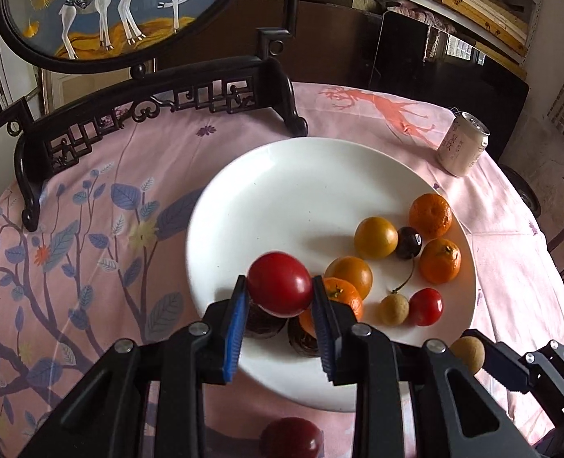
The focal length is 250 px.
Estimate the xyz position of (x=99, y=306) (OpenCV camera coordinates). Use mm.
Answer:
(-153, 68, 165)

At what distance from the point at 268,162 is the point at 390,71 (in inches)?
40.83

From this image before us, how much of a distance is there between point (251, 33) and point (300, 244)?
913 millimetres

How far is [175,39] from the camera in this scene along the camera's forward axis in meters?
0.205

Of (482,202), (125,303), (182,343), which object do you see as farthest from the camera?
(482,202)

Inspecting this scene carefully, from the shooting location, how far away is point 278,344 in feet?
0.525

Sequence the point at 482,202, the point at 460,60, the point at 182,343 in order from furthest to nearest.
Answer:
the point at 460,60
the point at 482,202
the point at 182,343

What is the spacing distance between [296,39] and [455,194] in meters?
0.837

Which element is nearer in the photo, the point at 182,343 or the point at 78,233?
the point at 182,343

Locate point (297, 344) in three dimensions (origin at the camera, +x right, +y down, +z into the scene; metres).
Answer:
(0.010, 0.074, 0.150)

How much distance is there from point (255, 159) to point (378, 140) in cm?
20.9

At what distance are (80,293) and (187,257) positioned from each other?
0.402ft

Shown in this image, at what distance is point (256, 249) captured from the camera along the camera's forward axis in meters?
0.210

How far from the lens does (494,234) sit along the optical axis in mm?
252

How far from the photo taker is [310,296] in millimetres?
113

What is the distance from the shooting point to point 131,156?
10.47 inches

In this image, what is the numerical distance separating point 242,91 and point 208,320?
314 mm

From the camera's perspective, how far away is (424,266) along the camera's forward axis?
197mm

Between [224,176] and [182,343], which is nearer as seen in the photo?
[182,343]

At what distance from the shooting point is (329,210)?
242 millimetres

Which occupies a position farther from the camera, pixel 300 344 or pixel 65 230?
pixel 65 230

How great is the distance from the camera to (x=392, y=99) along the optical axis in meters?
0.448

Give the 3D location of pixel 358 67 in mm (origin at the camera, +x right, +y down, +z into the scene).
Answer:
(316, -654, 840)
